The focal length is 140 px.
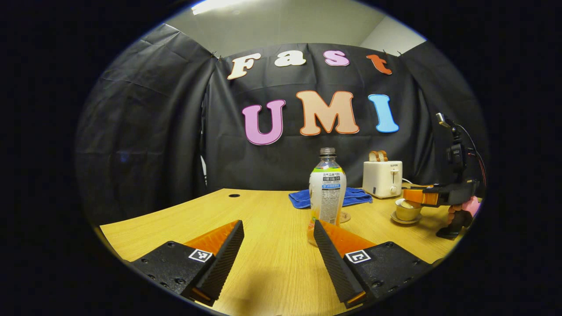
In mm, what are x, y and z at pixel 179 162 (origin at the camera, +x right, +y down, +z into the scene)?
(-514, 10, 588)

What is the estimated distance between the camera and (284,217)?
37.3cm

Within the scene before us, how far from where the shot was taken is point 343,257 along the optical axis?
0.216 feet

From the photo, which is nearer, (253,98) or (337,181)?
(337,181)

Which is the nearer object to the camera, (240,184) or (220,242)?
(220,242)

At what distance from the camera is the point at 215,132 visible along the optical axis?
0.747m

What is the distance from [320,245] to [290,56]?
1222 millimetres

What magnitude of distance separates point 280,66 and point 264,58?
21.7cm

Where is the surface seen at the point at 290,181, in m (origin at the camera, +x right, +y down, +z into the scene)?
(0.057, 0.133, 0.770)

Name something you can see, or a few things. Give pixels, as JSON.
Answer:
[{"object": "water bottle", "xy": [327, 188]}]

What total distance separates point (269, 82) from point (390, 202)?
0.994 m

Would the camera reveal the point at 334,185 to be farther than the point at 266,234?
No

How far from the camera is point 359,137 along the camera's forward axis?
27.10 inches

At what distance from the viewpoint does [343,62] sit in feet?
2.296

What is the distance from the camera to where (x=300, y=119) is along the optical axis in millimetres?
745

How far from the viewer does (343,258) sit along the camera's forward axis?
0.065 metres

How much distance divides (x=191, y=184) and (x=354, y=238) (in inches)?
30.13

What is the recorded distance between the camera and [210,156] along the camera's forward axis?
733 millimetres
